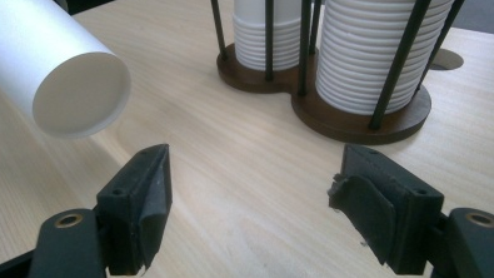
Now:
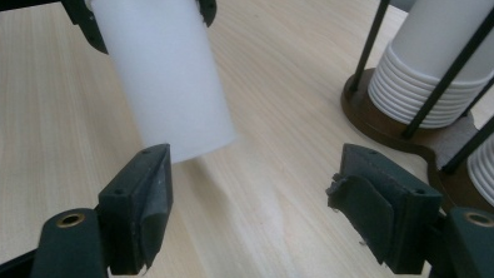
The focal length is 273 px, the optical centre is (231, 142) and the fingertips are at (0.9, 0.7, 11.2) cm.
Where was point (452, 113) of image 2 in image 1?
[294, 51]
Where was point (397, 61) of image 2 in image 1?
[239, 22]
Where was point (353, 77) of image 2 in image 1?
[220, 48]
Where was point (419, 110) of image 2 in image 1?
[266, 56]
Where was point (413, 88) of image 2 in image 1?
[255, 38]
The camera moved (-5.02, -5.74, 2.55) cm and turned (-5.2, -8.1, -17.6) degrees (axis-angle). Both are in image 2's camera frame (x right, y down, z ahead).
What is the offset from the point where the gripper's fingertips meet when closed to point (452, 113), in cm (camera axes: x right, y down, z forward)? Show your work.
Match in image 1: (294, 51)
Lens distortion: small
Without the rotation = (294, 51) rotated by (5.2, 8.1, 17.6) degrees = (370, 49)
Disparity in x = 370 - 452 = -82 px
Pixels from centre = 370 - 231 = 139 px
Depth = (focal length × move right - pixels from centre × move ahead) / disparity = (273 × (-5.02) - 139 × 2.55) / (-82) = (-1370.46 - 354.45) / (-82) = -1724.91 / (-82) = 21.0 cm
Right of the camera ≈ 17.2 cm
Down from the camera ≈ -2.3 cm
From the fingertips = (right, down, depth) - fingertips = (17.2, -2.3, 21.0) - (0.9, 0.7, 11.2) = (16.3, -3.0, 9.8) cm
Between the fingers? no
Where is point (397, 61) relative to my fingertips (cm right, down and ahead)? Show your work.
Match in image 1: (239, 22)
Lens distortion: small
Without the rotation = (239, 22) rotated by (5.2, 8.1, 17.6) degrees = (321, 3)
Disparity in x = 321 - 397 = -76 px
Pixels from centre = 321 - 231 = 90 px
Depth = (focal length × move right - pixels from centre × move ahead) / disparity = (273 × (-5.02) - 90 × 2.55) / (-76) = (-1370.46 - 229.5) / (-76) = -1599.96 / (-76) = 21.1 cm
Right of the camera ≈ 13.0 cm
Down from the camera ≈ -6.3 cm
From the fingertips = (right, down, depth) - fingertips = (13.0, -6.3, 21.1) - (0.9, 0.7, 11.2) = (12.1, -7.0, 9.9) cm
Between the fingers? no
